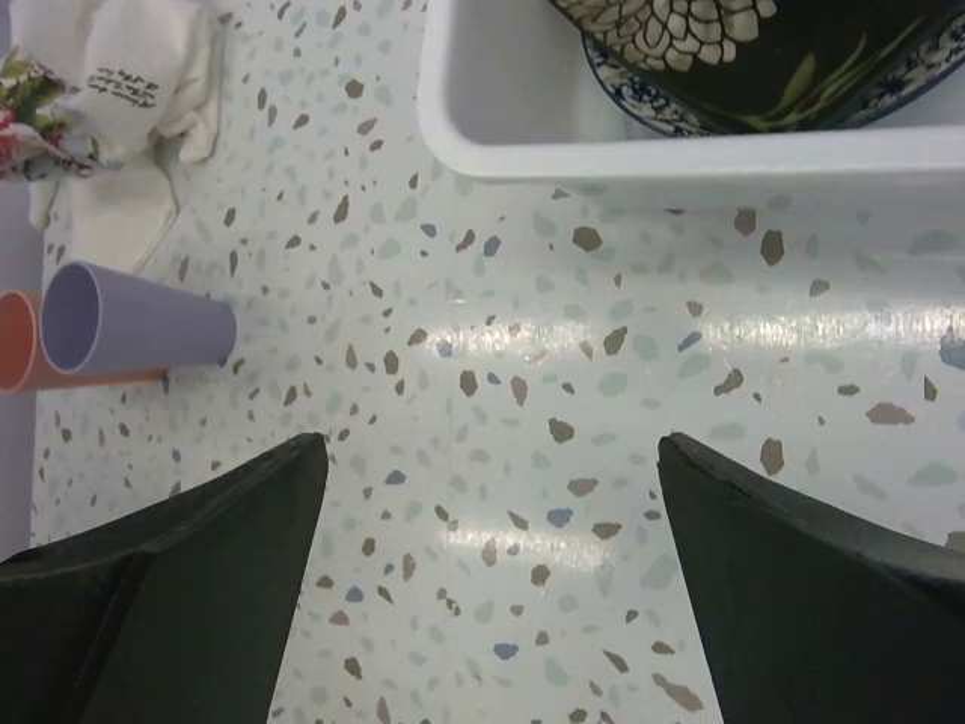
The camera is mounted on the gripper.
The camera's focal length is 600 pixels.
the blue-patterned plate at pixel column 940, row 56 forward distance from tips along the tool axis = 179mm
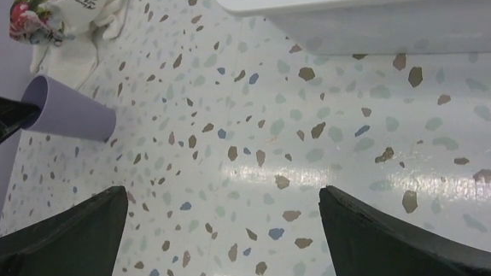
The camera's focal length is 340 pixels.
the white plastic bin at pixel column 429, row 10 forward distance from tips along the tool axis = 138mm
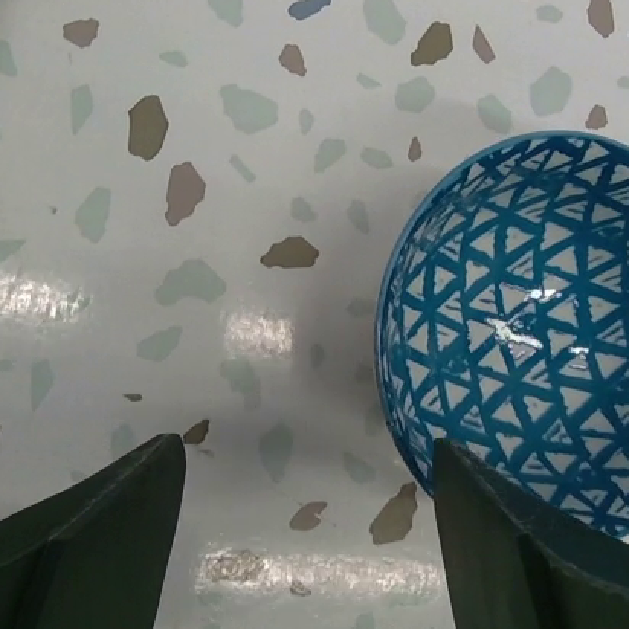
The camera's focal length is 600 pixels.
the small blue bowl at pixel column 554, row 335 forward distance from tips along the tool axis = 66mm
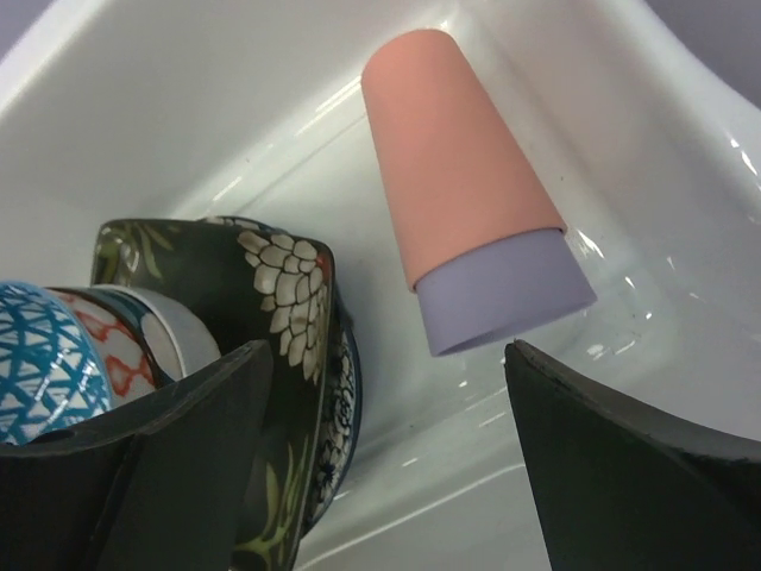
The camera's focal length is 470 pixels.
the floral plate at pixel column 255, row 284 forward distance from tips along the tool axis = 103mm
